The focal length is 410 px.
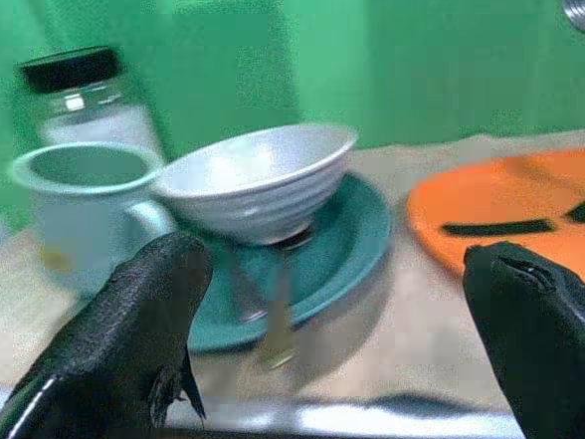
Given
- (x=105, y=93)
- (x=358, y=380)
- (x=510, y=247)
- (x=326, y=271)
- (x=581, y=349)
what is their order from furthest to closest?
1. (x=105, y=93)
2. (x=326, y=271)
3. (x=358, y=380)
4. (x=510, y=247)
5. (x=581, y=349)

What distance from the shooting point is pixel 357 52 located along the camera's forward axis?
395mm

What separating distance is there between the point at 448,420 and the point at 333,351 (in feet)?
0.217

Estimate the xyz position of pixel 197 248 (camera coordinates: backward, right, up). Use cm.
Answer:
(-9.5, -2.2, -0.7)

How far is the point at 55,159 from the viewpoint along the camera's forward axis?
25.2 cm

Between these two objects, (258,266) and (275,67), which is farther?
(275,67)

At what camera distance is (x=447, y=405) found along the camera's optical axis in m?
0.189

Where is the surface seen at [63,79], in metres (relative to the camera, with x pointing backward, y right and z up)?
(-0.359, -0.203, 0.124)

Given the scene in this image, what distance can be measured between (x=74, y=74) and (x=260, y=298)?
0.272 m

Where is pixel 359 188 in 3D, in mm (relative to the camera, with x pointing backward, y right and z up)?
(-315, 52, 24)

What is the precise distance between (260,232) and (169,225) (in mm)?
57

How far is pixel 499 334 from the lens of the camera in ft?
0.267

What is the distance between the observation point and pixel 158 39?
410mm

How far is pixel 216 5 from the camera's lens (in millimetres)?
389

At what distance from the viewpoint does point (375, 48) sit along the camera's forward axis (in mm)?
391

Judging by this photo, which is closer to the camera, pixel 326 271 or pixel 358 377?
pixel 358 377

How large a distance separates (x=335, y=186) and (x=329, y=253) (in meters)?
0.047

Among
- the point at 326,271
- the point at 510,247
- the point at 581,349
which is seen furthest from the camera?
the point at 326,271

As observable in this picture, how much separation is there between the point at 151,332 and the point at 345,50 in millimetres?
384

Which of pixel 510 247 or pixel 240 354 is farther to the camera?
pixel 240 354

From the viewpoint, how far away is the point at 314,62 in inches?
15.95

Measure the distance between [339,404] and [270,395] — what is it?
3.7 centimetres

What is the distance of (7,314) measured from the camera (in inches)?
12.09
